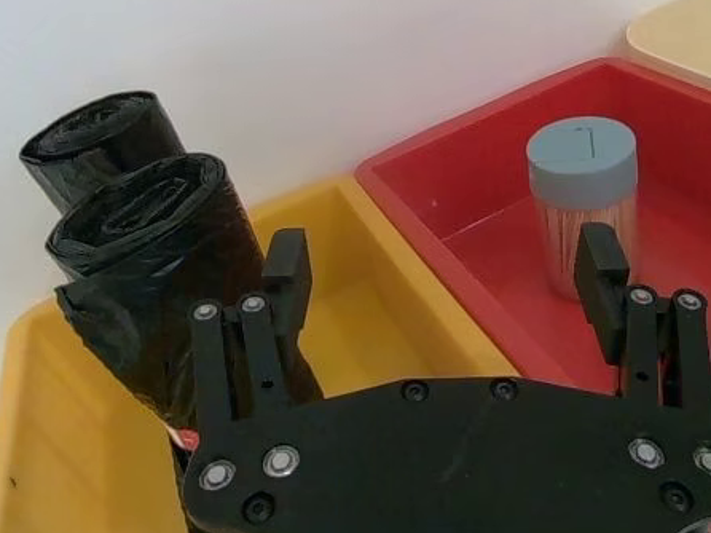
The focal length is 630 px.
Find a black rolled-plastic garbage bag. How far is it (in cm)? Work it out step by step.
Location: (117, 134)
Endpoints: (35, 178), (165, 113)
Span in the image = sqrt((165 - 35)^2 + (178 - 113)^2) = 145 px
Real span: about 5.0 cm
Distance from the camera = focal length * real span / span in the image = 630 * 5.0 / 145 = 21.7 cm
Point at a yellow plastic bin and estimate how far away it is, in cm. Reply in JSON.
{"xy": [78, 487], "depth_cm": 27.7}
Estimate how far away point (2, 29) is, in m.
0.262
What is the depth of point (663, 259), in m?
0.345
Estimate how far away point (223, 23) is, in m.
0.306
